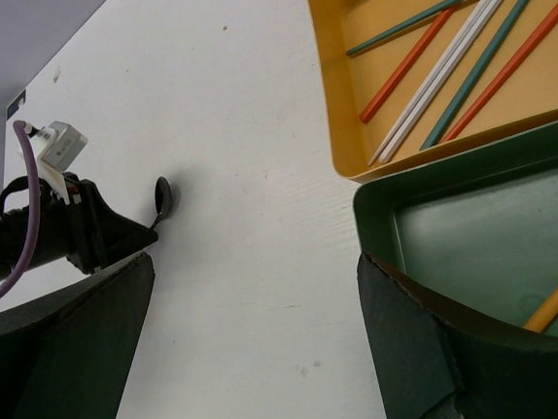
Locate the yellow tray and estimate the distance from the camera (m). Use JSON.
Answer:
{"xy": [327, 75], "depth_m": 0.290}

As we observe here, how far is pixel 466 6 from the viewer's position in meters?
0.28

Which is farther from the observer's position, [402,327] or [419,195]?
[419,195]

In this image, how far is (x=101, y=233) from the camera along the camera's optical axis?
392mm

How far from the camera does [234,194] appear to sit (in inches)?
15.85

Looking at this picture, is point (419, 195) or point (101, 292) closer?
point (101, 292)

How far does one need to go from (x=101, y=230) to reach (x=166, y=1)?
0.35m

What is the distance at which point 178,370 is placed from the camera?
421mm

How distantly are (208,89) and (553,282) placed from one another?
383 millimetres

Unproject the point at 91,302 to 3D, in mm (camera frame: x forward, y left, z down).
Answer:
(96, 48, 24)

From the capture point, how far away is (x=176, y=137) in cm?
47.7

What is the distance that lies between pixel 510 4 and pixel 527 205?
0.14m

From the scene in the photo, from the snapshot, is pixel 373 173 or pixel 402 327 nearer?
pixel 402 327

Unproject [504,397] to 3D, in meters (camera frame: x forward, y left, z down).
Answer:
(0.058, -0.034, 0.029)

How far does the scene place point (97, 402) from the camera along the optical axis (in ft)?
0.33

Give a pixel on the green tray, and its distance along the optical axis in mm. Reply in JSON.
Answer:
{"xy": [388, 220], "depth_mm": 289}

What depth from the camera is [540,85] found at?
249mm

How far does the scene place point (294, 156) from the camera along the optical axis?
362 millimetres

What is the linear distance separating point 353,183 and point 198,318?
0.735 feet
